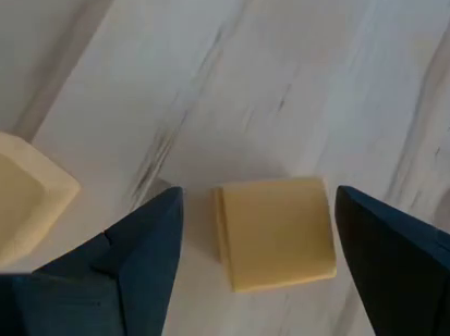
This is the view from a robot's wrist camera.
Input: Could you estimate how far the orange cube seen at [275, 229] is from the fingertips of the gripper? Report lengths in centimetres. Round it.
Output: roughly 1 centimetre
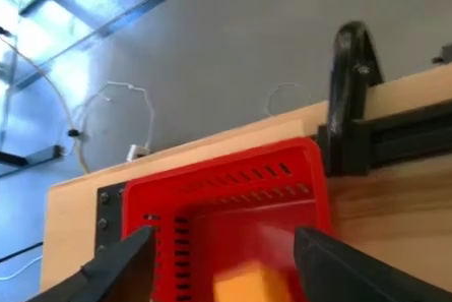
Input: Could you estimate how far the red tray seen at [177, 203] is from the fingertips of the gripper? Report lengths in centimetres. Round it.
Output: roughly 10 centimetres
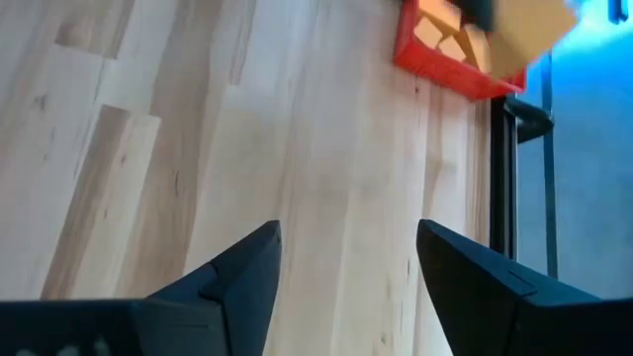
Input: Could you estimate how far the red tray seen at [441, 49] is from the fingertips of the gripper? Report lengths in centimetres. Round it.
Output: roughly 31 centimetres
